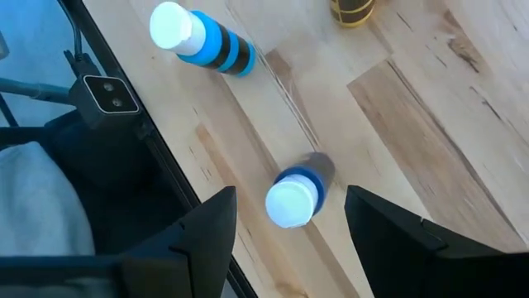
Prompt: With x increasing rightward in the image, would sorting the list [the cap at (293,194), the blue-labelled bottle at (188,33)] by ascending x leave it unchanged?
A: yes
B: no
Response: B

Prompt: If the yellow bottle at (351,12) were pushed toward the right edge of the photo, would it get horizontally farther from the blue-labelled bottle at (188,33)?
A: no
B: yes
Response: B

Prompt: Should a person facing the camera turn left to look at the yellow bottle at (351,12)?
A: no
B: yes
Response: B

